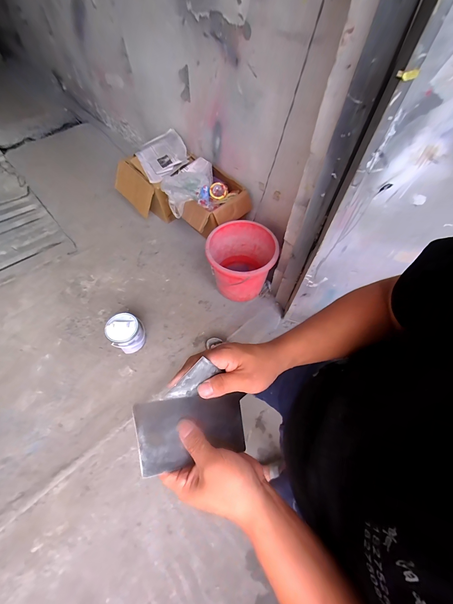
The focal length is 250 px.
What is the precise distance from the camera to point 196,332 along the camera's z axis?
4.615 feet

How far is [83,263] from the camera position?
1.642 metres

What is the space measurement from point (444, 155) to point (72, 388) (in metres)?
1.601

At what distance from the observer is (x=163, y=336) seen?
1357mm

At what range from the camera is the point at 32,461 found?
1045 millimetres

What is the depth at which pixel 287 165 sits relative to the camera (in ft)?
4.015

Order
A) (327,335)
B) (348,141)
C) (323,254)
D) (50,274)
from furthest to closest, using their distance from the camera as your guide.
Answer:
1. (50,274)
2. (323,254)
3. (348,141)
4. (327,335)

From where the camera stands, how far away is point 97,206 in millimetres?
1970

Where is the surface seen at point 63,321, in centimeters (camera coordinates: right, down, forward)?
(-93.0, 11.1, 140.6)

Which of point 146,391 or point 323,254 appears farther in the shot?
point 146,391

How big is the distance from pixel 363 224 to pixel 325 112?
1.229ft

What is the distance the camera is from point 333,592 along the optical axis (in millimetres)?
232

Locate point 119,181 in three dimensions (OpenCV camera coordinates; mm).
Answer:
(-776, -876, 1795)

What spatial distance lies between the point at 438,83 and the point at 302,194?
507mm

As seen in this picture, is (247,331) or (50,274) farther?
(50,274)

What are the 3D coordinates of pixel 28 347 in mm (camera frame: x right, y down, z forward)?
(-1055, 242, 1312)

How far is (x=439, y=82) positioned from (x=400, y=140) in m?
0.108

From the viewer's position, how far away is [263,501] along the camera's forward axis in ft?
0.831

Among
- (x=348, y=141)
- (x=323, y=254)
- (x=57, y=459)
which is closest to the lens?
(x=348, y=141)

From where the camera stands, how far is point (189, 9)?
3.853ft

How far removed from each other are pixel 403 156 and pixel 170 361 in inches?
48.26

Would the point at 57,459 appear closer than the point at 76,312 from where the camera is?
Yes

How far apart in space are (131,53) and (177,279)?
1.627m
